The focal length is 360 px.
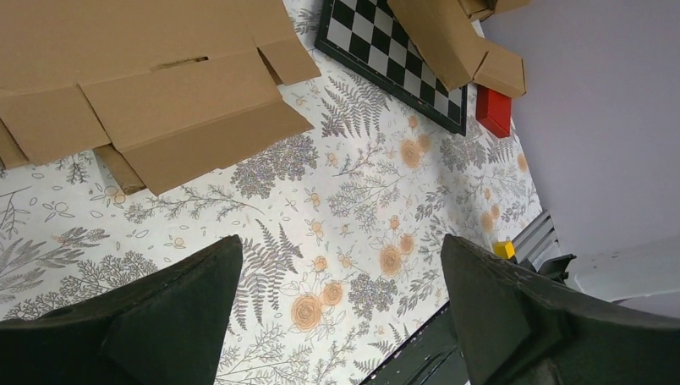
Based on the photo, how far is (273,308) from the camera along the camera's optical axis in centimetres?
38.7

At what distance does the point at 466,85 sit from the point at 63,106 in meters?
0.595

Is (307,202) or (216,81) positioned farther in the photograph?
(307,202)

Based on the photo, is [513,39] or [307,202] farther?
[513,39]

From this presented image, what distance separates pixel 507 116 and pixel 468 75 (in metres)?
0.201

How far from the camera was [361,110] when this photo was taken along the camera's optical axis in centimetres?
51.8

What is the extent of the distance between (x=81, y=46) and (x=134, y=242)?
173 mm

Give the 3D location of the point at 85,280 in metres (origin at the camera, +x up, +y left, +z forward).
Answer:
(-0.071, 0.207, 0.295)

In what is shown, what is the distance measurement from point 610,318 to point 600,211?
854mm

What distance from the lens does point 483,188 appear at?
2.213ft

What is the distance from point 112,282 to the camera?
0.306 metres

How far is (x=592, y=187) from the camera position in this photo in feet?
2.445

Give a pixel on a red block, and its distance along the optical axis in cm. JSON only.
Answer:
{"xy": [493, 110], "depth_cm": 70.3}

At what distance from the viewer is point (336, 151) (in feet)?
1.566

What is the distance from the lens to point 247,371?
0.359 m

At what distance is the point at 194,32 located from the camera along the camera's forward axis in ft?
1.228

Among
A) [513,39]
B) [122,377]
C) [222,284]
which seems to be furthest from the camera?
[513,39]

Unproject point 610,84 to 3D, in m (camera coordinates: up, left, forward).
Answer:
(0.203, -0.508, 0.668)
